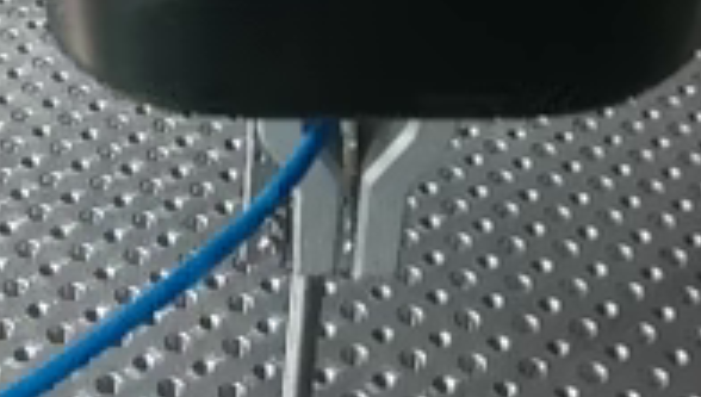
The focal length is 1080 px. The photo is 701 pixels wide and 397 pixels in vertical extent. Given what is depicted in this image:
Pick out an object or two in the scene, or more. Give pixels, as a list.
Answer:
- cable (33, 384)

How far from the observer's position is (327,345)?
0.370 m

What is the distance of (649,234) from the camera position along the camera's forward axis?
0.429 m

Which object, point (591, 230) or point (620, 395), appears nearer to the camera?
point (620, 395)

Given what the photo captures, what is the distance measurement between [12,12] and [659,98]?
0.993 ft

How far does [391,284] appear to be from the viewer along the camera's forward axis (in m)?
0.394

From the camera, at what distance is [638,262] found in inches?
16.36

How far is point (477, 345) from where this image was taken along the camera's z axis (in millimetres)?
377

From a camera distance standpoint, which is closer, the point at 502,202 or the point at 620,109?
the point at 502,202

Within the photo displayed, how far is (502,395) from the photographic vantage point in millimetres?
367

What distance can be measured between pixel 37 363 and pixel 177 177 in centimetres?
10.9

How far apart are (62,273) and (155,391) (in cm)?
6.4

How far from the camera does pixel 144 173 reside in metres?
0.429

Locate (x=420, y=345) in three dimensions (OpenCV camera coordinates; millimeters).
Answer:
(24, 50, 374)

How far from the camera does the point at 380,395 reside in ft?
1.169

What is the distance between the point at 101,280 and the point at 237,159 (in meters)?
0.086

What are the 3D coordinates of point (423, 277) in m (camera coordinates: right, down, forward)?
(0.027, 0.029, 0.399)
